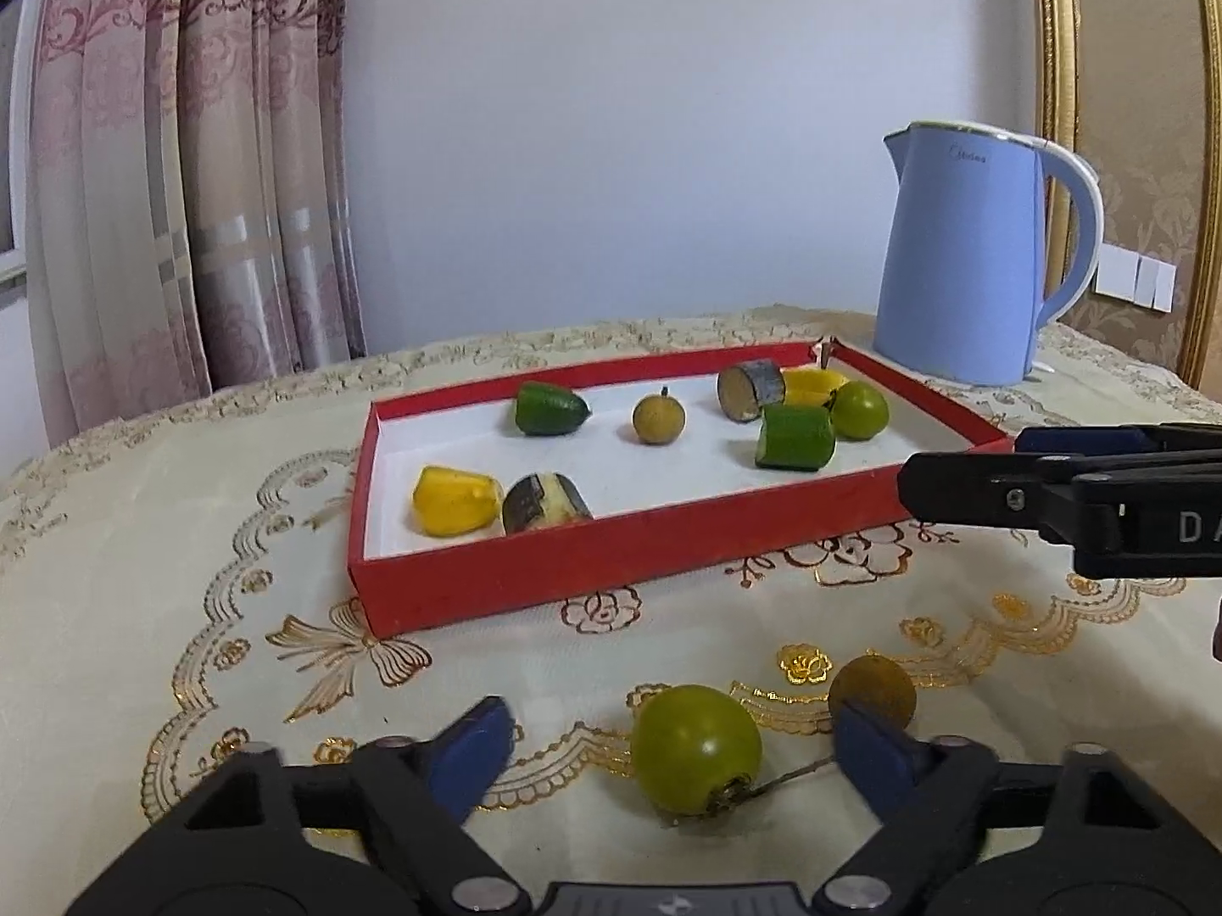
**If the image were flipped so that up becomes down, which side of the green fruit at pixel (694,742) would the blue kettle be on, right or left?**
right

**If I put my fingers on the left side of the green fruit at pixel (694,742), from the camera's view, are they between the green fruit at pixel (694,742) and the blue kettle?**
no

**Scanning this photo from top to bottom, which do you reach first, the green fruit at pixel (694,742) or the blue kettle?**
the blue kettle

**In a depth map where nearer surfaces are rendered brighter, which of the green fruit at pixel (694,742) or the blue kettle would appear brighter?**
the green fruit

**If the camera moved only as far as the blue kettle is away, would it still fall short of the green fruit at pixel (694,742)?**
no

**If the left and right halves of the photo were swapped, would the part of the red tray at pixel (412,582) end up in the left half?**
no

